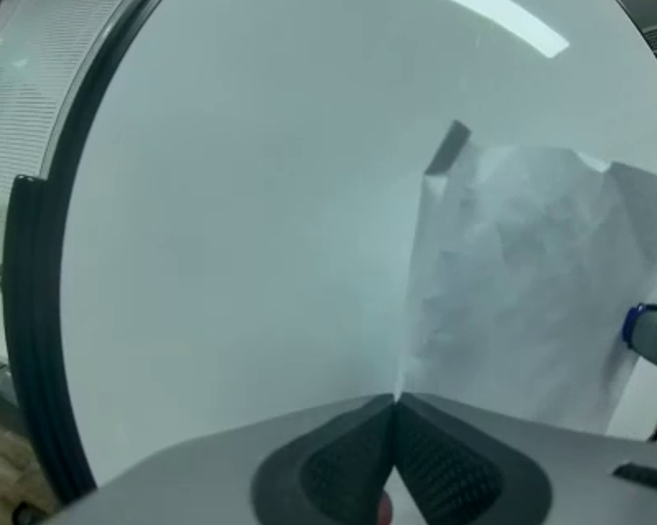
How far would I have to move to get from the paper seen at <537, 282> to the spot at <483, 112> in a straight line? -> 4.1 in
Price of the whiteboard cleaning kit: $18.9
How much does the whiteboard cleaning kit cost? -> $18.9
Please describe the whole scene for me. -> A wide-angle view shows a glossy white board with a dark frame, and a crumpled white sheet is stuck to its right side with grey tape. A gripper's closed fingers point up from the bottom, and a grey object with a blue rim pokes in at the right edge. A bright strip of light reflects near the top, and a bit of brownish floor shows at the lower left.
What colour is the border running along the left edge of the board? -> Black
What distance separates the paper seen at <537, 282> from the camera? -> 4.4 in
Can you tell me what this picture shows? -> A gripper with dark, textured fingers is in front of a white board that has a wrinkled sheet of paper taped to it.
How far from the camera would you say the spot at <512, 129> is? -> 4.3 in
